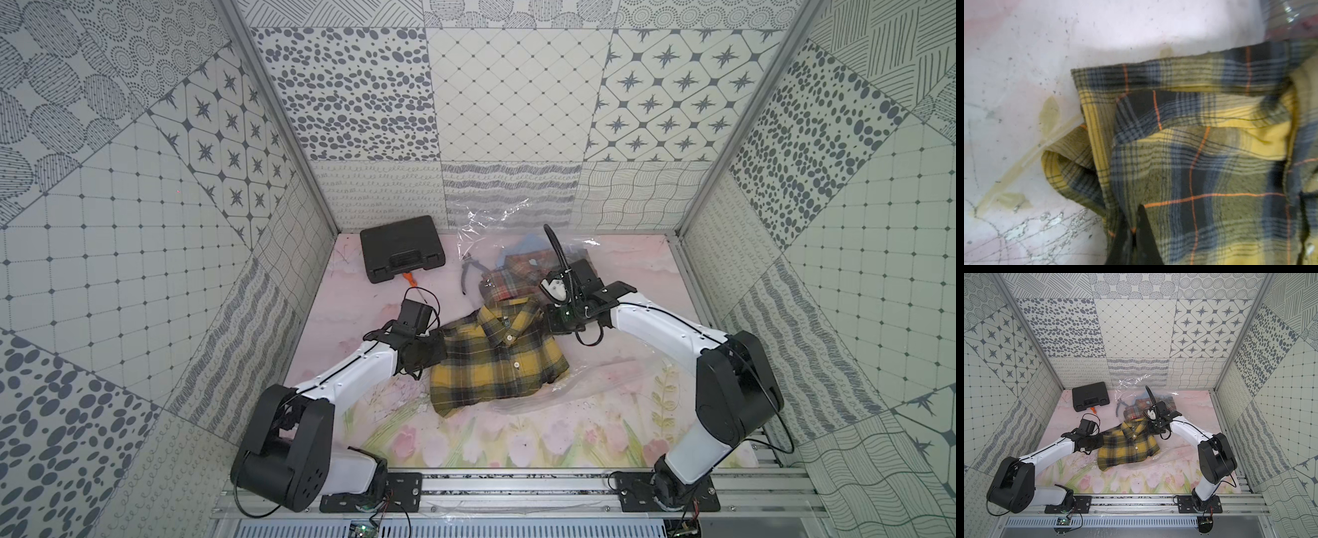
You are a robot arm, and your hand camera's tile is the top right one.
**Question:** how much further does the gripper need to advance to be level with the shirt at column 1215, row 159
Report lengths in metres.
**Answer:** 0.035 m.

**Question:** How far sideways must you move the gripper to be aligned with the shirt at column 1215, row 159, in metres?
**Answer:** Right: 0.063 m.

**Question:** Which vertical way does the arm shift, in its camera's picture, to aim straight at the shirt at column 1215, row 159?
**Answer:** Up.

